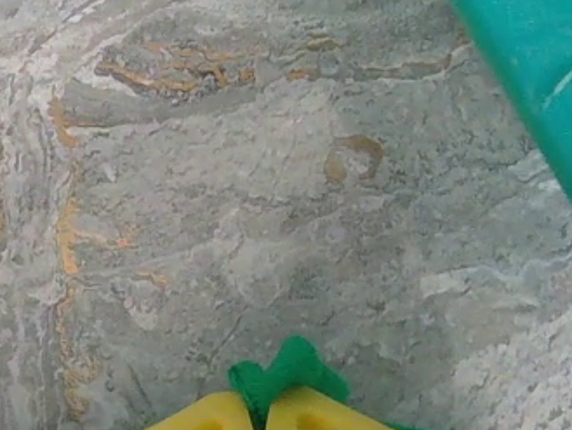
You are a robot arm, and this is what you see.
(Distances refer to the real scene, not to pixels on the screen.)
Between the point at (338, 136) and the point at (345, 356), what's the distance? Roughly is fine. around 5 centimeters
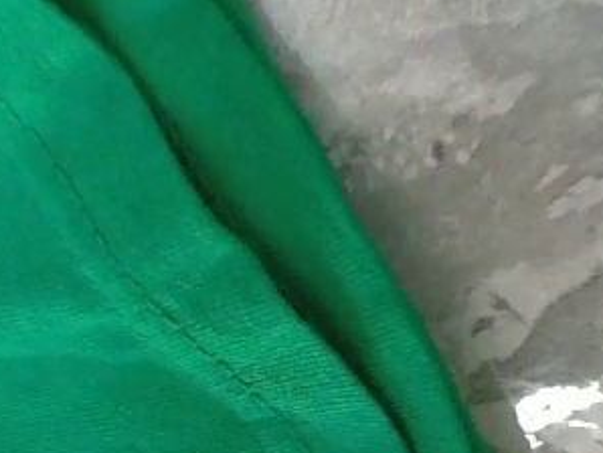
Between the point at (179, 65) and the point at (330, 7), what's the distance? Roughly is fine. around 2 centimeters
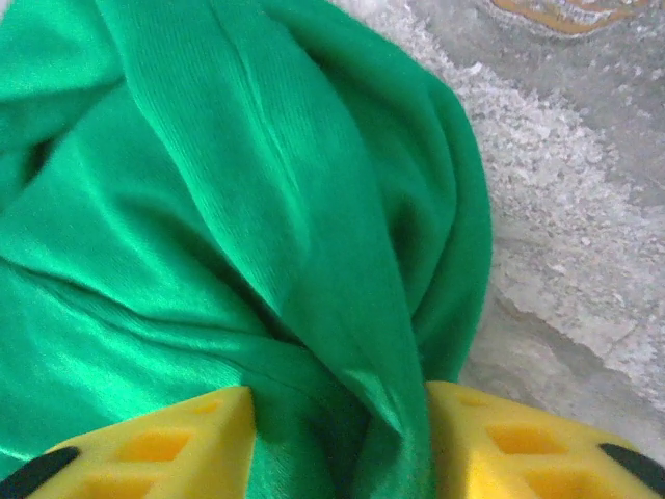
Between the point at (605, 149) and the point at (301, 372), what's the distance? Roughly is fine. around 9 centimeters
